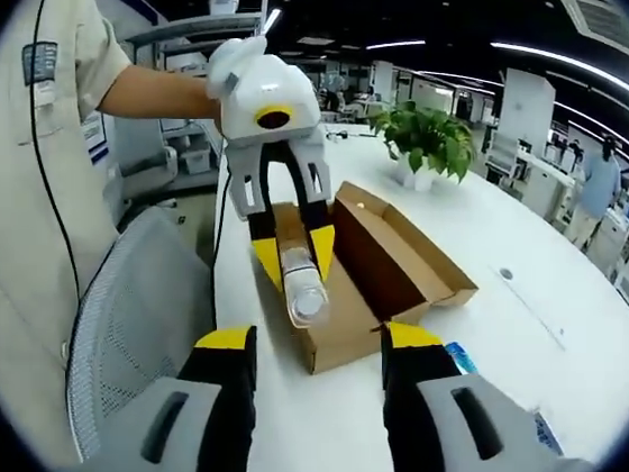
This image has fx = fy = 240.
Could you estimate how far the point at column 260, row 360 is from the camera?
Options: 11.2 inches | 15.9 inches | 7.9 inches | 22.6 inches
11.2 inches
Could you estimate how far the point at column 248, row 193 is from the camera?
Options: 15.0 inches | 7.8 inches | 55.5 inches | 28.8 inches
7.8 inches
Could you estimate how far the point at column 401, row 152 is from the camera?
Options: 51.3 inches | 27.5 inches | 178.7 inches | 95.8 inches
27.5 inches
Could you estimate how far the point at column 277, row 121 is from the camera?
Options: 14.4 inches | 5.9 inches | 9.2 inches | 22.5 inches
5.9 inches
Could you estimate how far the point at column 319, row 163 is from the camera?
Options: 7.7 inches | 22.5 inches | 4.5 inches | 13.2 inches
7.7 inches
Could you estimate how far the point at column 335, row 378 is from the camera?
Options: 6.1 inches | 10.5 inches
10.5 inches
